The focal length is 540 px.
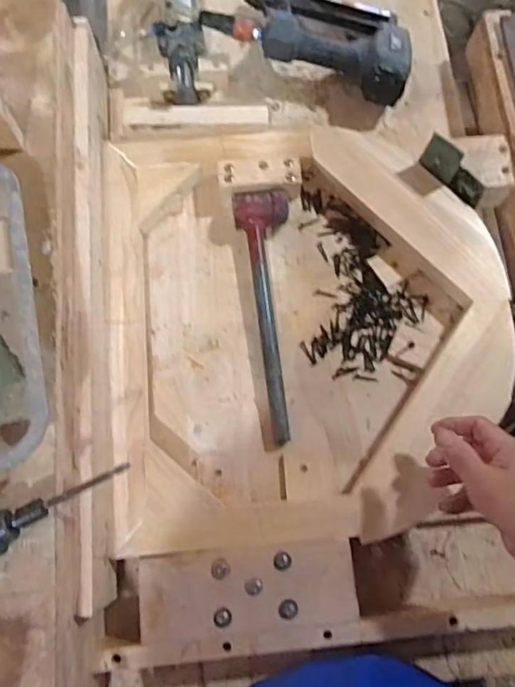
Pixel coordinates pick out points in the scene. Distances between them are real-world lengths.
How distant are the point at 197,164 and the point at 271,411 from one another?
338 millimetres

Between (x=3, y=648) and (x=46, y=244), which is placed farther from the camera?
(x=46, y=244)

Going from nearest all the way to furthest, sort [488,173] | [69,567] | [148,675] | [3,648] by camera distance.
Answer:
1. [3,648]
2. [69,567]
3. [148,675]
4. [488,173]

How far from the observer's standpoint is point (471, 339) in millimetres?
645

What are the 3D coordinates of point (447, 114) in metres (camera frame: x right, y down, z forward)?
(0.274, -0.330, 0.780)

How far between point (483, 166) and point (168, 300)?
1.414 ft

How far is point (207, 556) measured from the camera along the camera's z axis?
0.57 meters

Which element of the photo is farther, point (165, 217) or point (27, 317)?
point (165, 217)

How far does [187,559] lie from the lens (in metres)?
0.57

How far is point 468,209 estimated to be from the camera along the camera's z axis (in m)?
0.69

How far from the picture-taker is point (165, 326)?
68.5 centimetres

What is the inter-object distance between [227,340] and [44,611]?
0.35 m

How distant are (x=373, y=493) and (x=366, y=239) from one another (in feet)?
1.09

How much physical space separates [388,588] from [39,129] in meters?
0.65

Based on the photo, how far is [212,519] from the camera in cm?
58.6

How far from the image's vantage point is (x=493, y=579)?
618 millimetres

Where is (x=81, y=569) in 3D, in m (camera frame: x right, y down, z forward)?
(-0.172, 0.221, 0.519)

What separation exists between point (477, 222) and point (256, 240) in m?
0.28

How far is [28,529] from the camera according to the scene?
1.561ft

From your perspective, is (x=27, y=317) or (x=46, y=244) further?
(x=46, y=244)

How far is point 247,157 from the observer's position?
0.71 metres

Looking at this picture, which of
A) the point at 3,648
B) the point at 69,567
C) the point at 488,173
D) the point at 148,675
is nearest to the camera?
the point at 3,648

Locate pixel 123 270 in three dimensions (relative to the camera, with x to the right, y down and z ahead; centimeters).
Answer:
(-16.5, -9.0, 66.6)
